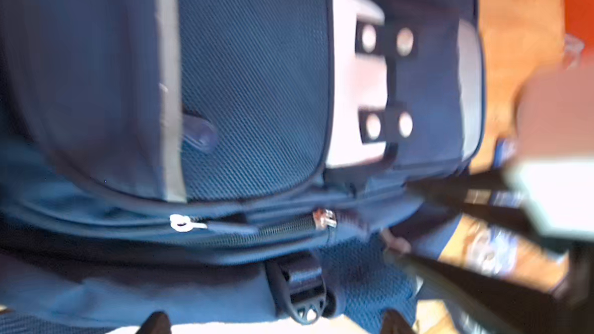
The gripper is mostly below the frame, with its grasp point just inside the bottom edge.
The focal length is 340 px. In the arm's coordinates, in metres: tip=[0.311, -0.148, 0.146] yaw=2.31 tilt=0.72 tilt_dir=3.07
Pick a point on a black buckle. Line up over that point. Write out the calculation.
Black buckle: pixel (299, 288)
Going straight down, the gripper lands at: (174, 247)
Gap right in the image ≈ 0.066 m
Gap up in the image ≈ -0.029 m
Image right, in the arm's axes = (cos(yaw), sin(yaw)) = (cos(2.31), sin(2.31)) = (-0.674, 0.739)
Image up, in the arm's axes = (-sin(yaw), cos(yaw)) = (-0.739, -0.674)
Move = gap right × image right + gap up × image up = 0.066 × (-0.674, 0.739) + (-0.029) × (-0.739, -0.674) = (-0.023, 0.068) m
Goal = tip + move = (0.311, -0.148) + (-0.023, 0.068) = (0.288, -0.080) m
Distance to move = √((-0.023)² + 0.068²) = 0.072 m
Lined up already (within 0.02 m)? 0.072 ≥ 0.02, so no
